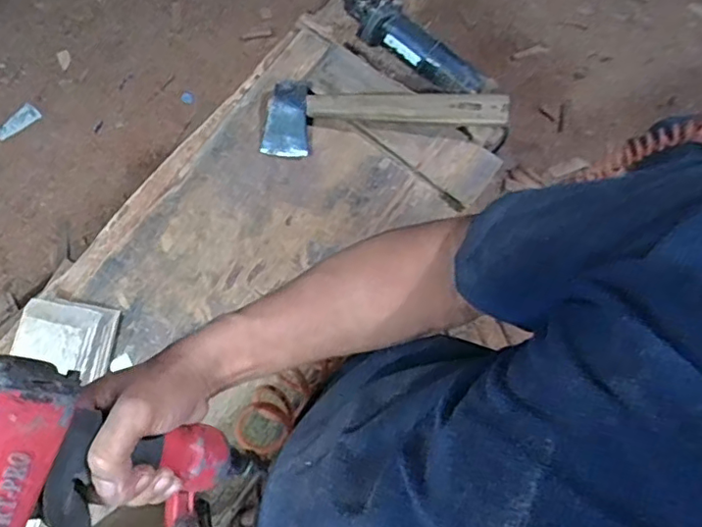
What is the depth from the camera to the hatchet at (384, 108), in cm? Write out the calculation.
Edges: (267, 109), (507, 125)
Physical size across the line of sight ≈ 36.1 cm
Size in pixels = √((507 − 267)² + (125 − 109)²) = 241 px
Focal length ≈ 570 px
Distance from the camera = focal length × physical size / size in pixels = 570 × 36.1 / 241 = 85.4 cm
